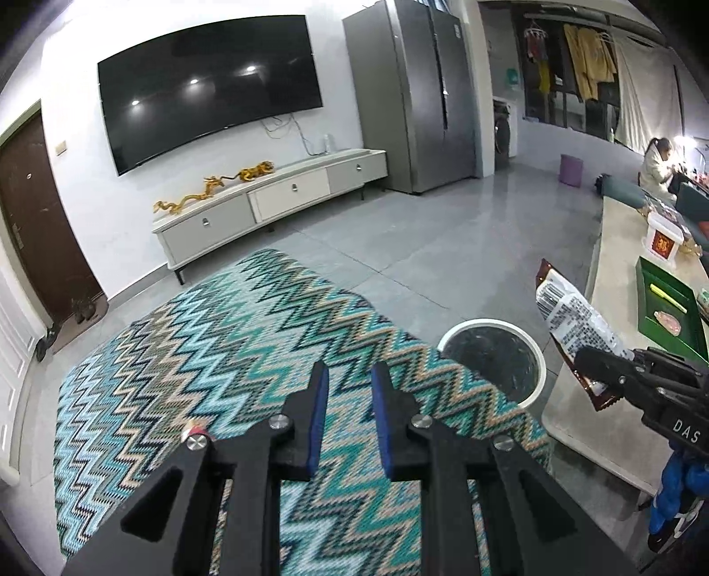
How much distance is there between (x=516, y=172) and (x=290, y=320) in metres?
3.287

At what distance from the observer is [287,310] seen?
37.8 cm

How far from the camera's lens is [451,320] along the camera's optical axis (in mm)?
957

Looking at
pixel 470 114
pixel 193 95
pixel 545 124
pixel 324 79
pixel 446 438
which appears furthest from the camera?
pixel 545 124

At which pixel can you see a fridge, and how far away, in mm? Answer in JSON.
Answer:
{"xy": [417, 98], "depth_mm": 1572}

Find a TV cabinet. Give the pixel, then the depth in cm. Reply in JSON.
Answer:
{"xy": [270, 208], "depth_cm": 169.0}

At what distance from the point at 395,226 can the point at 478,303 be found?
2.707ft

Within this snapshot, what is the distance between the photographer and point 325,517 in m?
0.164

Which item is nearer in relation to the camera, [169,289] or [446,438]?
[446,438]

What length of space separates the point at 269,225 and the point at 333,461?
1993mm

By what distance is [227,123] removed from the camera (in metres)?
1.402

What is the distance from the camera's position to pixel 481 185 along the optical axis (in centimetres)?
214.2

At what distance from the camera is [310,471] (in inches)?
2.46

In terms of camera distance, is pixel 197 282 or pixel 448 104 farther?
pixel 448 104

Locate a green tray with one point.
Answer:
(669, 301)

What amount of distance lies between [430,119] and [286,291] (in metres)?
2.052

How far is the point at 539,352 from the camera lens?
1.571ft

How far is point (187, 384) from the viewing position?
0.959 ft

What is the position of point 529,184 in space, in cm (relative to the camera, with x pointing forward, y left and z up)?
(213.0, -179.6, 114.0)

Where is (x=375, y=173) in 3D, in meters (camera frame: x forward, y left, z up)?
(2.064, -0.201, 1.024)
